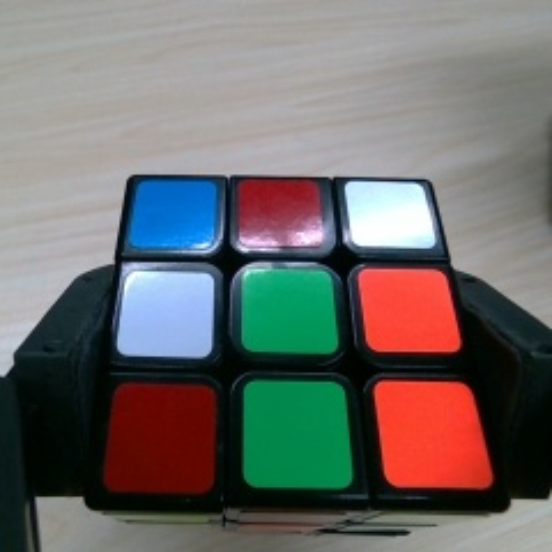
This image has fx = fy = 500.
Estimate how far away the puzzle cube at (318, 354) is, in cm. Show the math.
True size ≈ 5.7 cm
Endpoints: (109, 351), (463, 357)
Size in pixels = √((463 − 109)² + (357 − 351)²) = 354 px
Distance from the camera = focal length × true size ÷ size in pixels = 500 × 5.7 ÷ 354 = 8.1 cm
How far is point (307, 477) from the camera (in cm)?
7.0
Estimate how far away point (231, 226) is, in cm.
9.5
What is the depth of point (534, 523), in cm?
16.4
